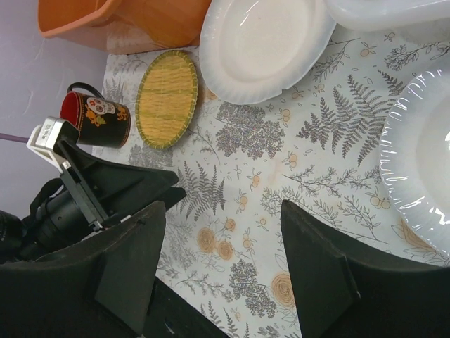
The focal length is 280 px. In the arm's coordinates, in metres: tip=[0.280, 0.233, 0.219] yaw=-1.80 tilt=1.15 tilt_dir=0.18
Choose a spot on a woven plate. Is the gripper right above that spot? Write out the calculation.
Woven plate: at (166, 99)
Spot straight below the gripper: (348, 207)
Gap right in the image: about -0.307 m
Gap up in the image: about 0.198 m
Image right, in the arm's axes = (cos(yaw), sin(yaw)) = (cos(-1.80), sin(-1.80)) = (-0.227, -0.974)
Image up, in the arm's axes = (-sin(yaw), cos(yaw)) = (0.974, -0.227)
Move = gap right * image right + gap up * image up = -0.307 * (-0.227, -0.974) + 0.198 * (0.974, -0.227) = (0.263, 0.254) m
Target = tip + move = (0.280, 0.233) + (0.263, 0.254) = (0.543, 0.487) m
Distance to move = sqrt(0.263^2 + 0.254^2) = 0.366 m
Lined up (within 0.02 m)? 0.366 >= 0.02, so no
